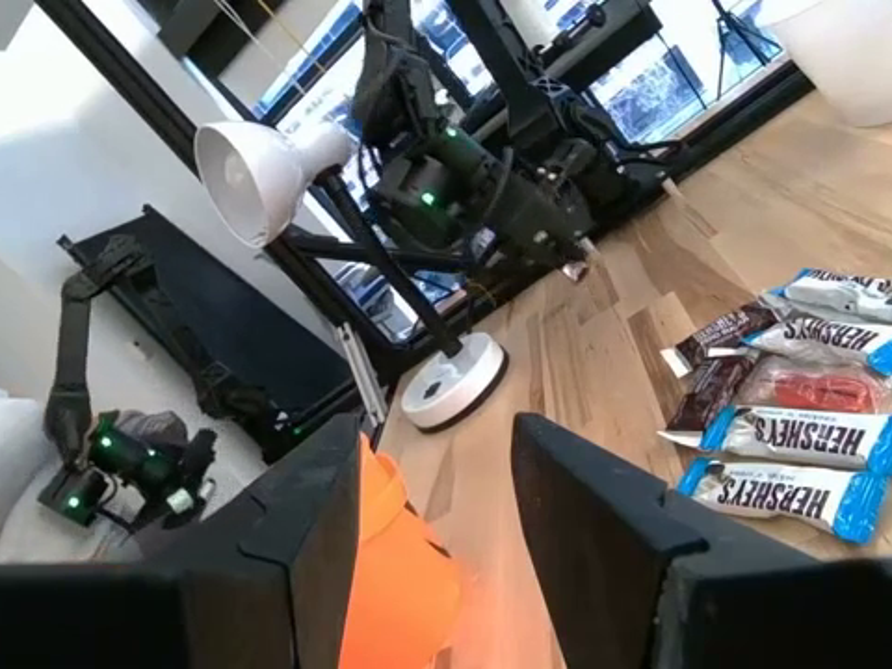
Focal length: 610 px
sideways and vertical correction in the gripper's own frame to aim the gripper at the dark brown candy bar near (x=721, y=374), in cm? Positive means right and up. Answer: 19.6, -9.6
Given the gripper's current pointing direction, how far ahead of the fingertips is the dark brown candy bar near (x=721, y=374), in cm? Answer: 24.3
